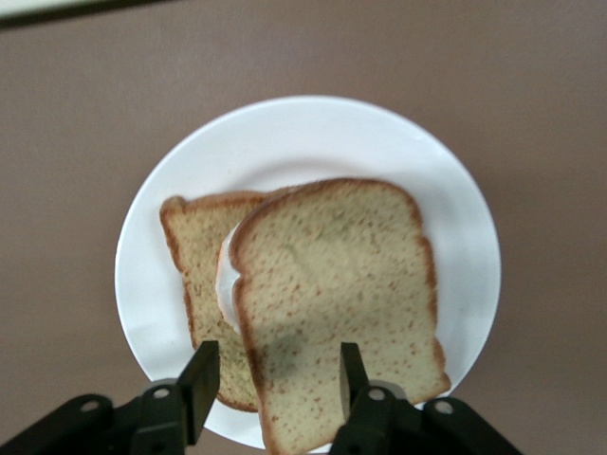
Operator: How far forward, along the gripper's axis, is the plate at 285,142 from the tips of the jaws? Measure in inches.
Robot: That'd be 2.1 inches.
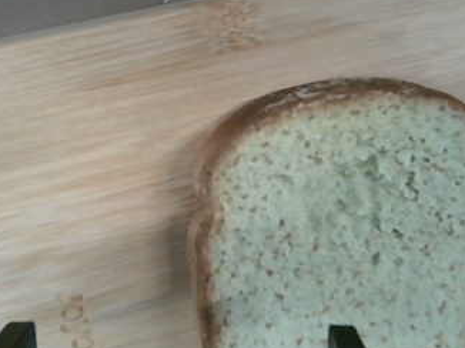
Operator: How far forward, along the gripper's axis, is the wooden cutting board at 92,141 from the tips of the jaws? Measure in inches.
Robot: That'd be 0.7 inches.
